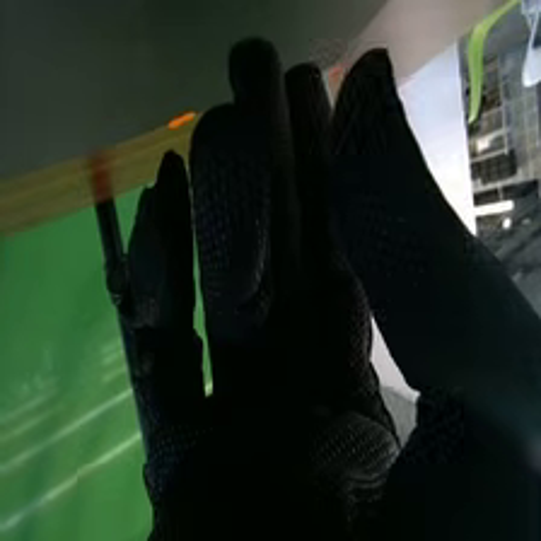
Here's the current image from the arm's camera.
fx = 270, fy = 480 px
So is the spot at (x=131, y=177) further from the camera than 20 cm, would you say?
yes
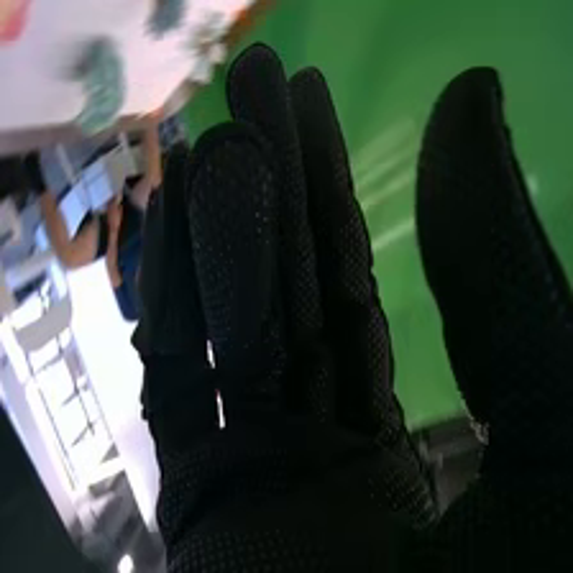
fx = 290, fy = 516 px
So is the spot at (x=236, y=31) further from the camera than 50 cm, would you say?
no
